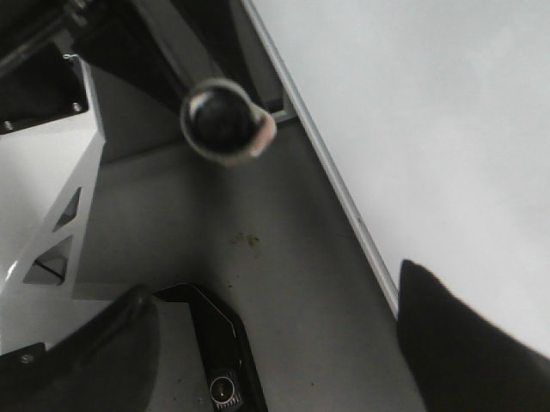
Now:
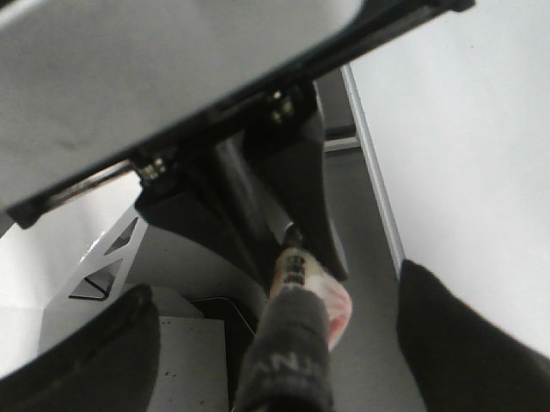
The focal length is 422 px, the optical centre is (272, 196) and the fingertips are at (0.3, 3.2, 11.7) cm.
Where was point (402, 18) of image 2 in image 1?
out of view
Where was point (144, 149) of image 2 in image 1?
out of view
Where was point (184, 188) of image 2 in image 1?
[113, 16]
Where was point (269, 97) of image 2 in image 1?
out of view
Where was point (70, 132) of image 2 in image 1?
out of view
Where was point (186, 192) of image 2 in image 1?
[116, 18]
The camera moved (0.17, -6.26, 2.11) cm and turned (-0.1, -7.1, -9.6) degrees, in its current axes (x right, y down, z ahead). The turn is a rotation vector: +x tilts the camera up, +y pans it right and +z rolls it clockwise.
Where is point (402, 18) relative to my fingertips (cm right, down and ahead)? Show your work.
In image 1: out of view, so can't triangulate
Depth by eye ≈ 12.2 cm
Right of the camera = (x - centre x) * depth / focal length = (402 - 272) * 12.2 / 422 = 3.8 cm
Down from the camera = (y - centre y) * depth / focal length = (18 - 196) * 12.2 / 422 = -5.1 cm
Offset = (right, down, depth) - fingertips = (3.8, -5.1, 12.2) - (0.3, 3.2, 11.7) = (3.5, -8.3, 0.5) cm
Between the fingers? no
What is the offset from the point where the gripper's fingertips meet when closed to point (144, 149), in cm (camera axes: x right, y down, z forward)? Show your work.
In image 1: out of view, so can't triangulate
Depth by eye ≈ 12.2 cm
Right of the camera = (x - centre x) * depth / focal length = (144 - 272) * 12.2 / 422 = -3.7 cm
Down from the camera = (y - centre y) * depth / focal length = (149 - 196) * 12.2 / 422 = -1.4 cm
Offset = (right, down, depth) - fingertips = (-3.7, -1.4, 12.2) - (0.3, 3.2, 11.7) = (-4.0, -4.6, 0.5) cm
Between the fingers? no
